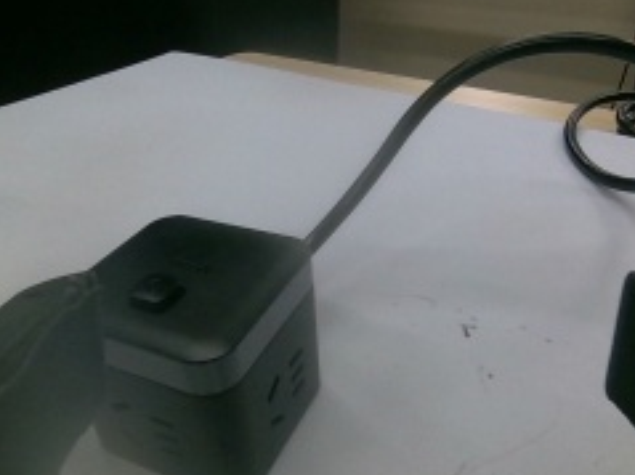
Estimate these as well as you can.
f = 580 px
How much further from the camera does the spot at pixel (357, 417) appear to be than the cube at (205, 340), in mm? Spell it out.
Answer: forty-nine millimetres
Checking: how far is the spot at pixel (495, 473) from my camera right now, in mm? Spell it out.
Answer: one hundred sixty-seven millimetres
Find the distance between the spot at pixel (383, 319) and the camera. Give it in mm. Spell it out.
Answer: two hundred twenty-nine millimetres
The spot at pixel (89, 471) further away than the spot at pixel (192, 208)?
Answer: no
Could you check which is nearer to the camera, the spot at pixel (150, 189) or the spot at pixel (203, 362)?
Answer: the spot at pixel (203, 362)
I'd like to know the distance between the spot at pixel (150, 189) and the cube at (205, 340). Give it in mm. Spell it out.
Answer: two hundred twenty-one millimetres
